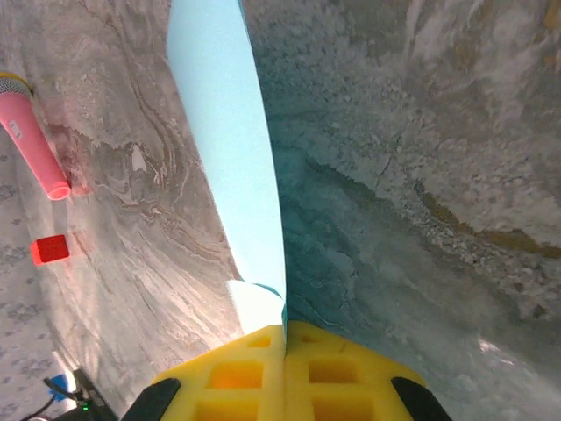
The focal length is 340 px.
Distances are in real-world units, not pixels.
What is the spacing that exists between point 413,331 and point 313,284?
0.133ft

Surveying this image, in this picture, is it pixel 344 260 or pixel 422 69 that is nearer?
pixel 422 69

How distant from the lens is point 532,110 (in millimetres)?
75

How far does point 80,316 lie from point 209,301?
1.148 ft

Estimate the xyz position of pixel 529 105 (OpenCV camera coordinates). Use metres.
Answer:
(0.055, -0.024, 0.076)

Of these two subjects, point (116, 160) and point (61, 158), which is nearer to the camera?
point (116, 160)

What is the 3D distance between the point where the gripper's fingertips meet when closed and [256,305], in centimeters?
6.9

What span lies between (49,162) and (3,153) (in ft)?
1.13

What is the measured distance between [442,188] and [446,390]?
0.06 m

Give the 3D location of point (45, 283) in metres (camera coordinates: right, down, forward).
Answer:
(-0.419, 0.129, 0.600)

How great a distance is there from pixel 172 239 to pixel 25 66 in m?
0.36

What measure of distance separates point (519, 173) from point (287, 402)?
0.235 feet

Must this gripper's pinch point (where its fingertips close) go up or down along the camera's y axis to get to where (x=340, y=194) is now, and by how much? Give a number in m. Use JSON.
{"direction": "up", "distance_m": 0.041}

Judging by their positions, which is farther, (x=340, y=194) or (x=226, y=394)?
(x=340, y=194)

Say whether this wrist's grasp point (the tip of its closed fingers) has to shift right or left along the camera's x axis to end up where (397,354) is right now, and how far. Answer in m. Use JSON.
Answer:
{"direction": "right", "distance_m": 0.037}

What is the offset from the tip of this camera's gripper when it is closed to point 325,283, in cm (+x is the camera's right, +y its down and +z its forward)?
(1.5, -0.8, 3.6)

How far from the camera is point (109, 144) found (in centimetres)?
25.9

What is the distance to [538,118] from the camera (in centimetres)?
7.5

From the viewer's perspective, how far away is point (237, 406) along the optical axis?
0.06 metres

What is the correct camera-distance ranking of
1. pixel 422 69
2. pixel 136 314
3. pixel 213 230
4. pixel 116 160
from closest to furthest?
1. pixel 422 69
2. pixel 213 230
3. pixel 116 160
4. pixel 136 314

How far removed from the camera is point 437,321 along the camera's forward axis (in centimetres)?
10.0

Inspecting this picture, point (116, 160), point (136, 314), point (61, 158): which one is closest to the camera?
point (116, 160)

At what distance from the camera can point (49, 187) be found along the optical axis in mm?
347

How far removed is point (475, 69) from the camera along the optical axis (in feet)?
0.27

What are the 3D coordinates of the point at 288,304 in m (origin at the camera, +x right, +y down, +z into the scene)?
(0.003, 0.040, 0.146)

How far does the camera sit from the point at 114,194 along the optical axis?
0.889 feet

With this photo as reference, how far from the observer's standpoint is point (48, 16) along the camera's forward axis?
0.31m
